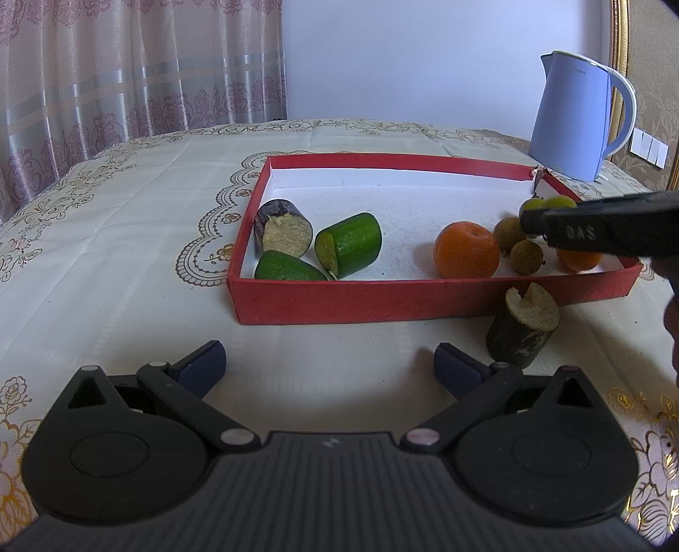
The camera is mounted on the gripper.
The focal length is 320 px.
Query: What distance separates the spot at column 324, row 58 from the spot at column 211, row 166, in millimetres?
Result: 949
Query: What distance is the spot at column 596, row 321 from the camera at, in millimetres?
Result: 165
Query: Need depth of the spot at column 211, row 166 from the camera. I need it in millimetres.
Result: 374
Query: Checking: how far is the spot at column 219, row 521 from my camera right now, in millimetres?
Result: 36
